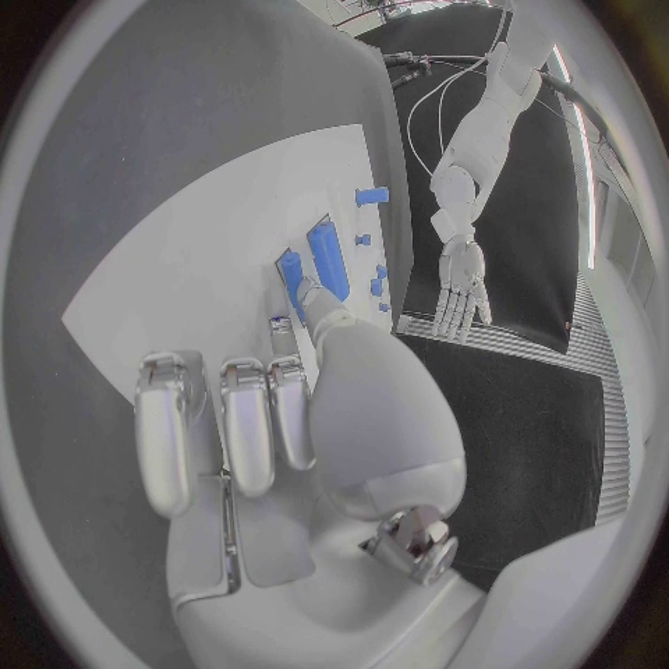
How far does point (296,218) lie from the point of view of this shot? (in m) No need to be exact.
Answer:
0.16 m
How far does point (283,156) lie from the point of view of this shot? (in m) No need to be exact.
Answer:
0.14 m
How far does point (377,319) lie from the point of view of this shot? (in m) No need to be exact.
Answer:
0.36 m
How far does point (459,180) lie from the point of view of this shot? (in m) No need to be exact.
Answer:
0.25 m
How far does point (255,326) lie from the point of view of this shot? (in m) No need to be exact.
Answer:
0.14 m
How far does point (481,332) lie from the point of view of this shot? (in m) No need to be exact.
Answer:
0.87 m
